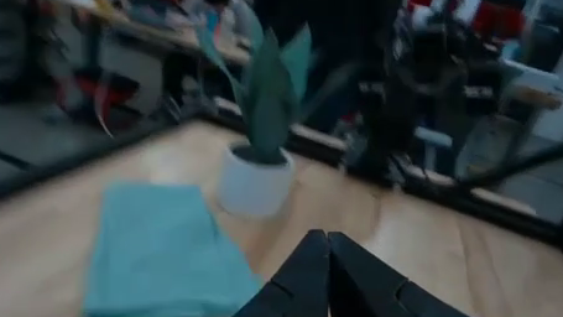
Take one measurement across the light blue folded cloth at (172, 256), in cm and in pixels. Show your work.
True span ~ 15.0 cm
Endpoints: (92, 256), (244, 256)
Span in pixels = 244 - 92 = 152 px
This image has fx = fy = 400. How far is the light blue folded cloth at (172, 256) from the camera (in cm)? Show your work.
Depth = focal length * true span / span in pixels = 400 * 15.0 / 152 = 39.5 cm
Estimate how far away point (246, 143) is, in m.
0.547
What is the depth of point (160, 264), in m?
0.387
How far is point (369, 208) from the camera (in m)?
0.655
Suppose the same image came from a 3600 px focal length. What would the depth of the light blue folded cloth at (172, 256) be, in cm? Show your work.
Depth = focal length * true span / span in pixels = 3600 * 15.0 / 152 = 355.3 cm
